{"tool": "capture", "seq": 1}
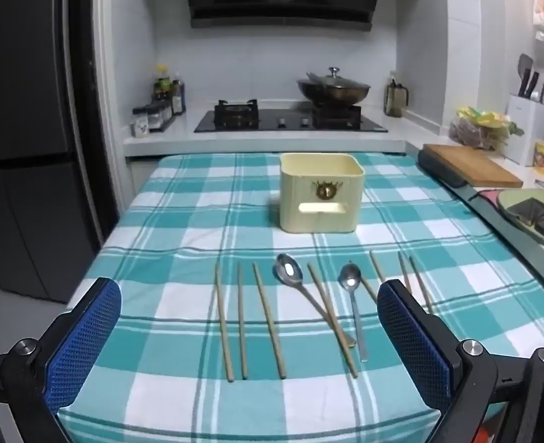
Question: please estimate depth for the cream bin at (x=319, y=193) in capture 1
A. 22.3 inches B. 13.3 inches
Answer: A. 22.3 inches

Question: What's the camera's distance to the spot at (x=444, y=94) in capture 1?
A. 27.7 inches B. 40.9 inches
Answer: B. 40.9 inches

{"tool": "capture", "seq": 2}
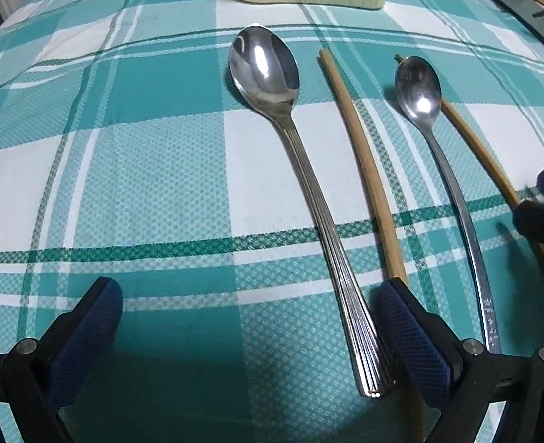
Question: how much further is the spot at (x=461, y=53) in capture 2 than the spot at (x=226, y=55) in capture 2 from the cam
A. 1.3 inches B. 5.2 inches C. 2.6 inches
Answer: A. 1.3 inches

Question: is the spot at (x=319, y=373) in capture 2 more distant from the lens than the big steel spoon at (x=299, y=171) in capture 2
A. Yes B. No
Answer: B. No

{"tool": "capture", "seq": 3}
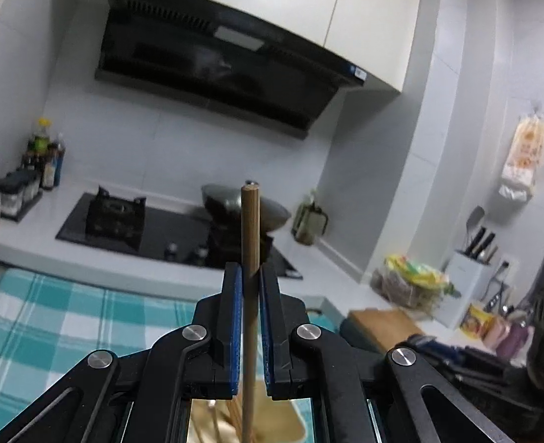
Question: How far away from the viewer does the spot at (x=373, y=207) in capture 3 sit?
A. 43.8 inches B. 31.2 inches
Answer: A. 43.8 inches

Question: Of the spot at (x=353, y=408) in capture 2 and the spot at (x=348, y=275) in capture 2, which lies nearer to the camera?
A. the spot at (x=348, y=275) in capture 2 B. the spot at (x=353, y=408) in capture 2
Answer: B. the spot at (x=353, y=408) in capture 2

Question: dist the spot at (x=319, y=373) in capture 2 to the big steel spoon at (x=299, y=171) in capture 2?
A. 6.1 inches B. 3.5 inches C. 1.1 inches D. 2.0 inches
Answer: B. 3.5 inches

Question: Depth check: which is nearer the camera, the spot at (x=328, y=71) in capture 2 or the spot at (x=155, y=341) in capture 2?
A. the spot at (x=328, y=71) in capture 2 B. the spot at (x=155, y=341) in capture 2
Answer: B. the spot at (x=155, y=341) in capture 2

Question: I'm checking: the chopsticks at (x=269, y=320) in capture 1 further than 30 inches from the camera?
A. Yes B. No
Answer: B. No

